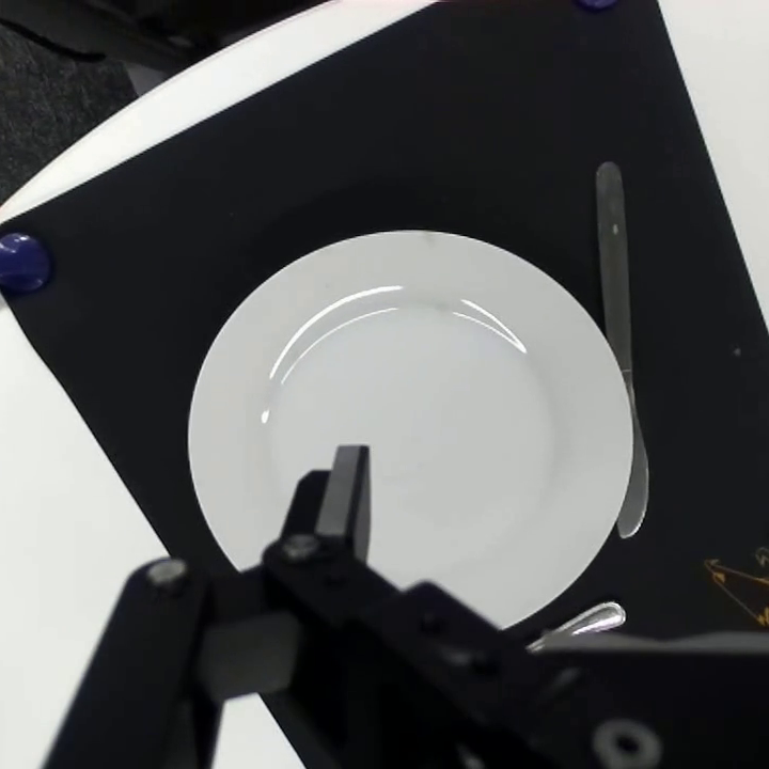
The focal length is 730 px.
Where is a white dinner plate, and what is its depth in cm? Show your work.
Location: (434, 396)
Edge pixels: (202, 368), (629, 464)
Apparent span = sqrt((629 - 202)**2 + (464 - 368)**2) = 438 px
True span ~ 24.2 cm
Distance from the camera = focal length * true span / apparent span = 730 * 24.2 / 438 = 40.3 cm
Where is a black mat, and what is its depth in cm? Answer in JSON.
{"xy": [434, 140], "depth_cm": 37.7}
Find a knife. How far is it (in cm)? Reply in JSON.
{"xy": [618, 311], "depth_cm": 40.2}
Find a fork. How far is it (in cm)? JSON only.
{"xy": [597, 618], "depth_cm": 45.8}
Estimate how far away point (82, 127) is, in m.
1.072
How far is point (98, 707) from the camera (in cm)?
8.2
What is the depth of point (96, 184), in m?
0.383
